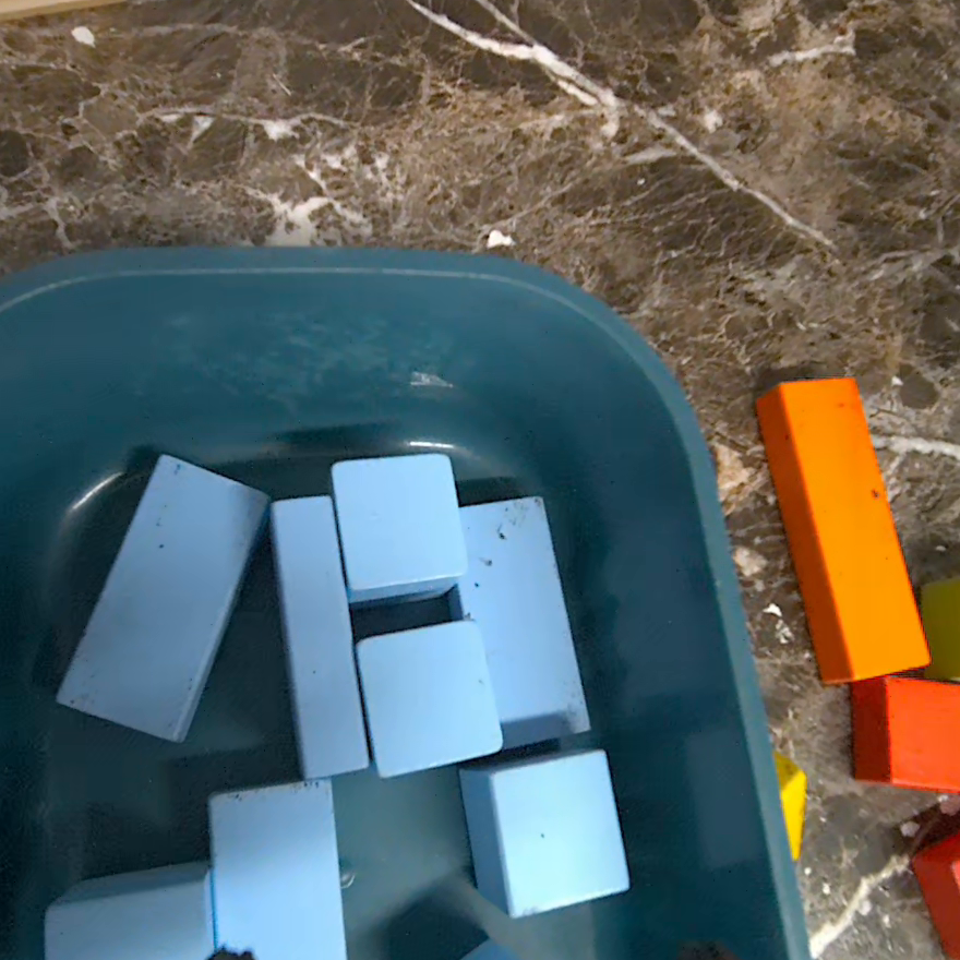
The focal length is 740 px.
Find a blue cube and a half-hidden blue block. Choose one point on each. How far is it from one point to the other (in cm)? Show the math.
Blue cube: pixel (540, 811), depth: about 16.9 cm
Half-hidden blue block: pixel (162, 611), depth: about 17.4 cm
Offset across the image: about 9.9 cm
Depth offset = 17.4 - 16.9 = 0.5 cm
Total distance = sqrt(offset across the image^2 + depth offset^2) = sqrt(9.9^2 + 0.5^2) = 9.9 cm
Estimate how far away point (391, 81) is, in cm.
24.2
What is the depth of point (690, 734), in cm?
16.4
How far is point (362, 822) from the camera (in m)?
0.188
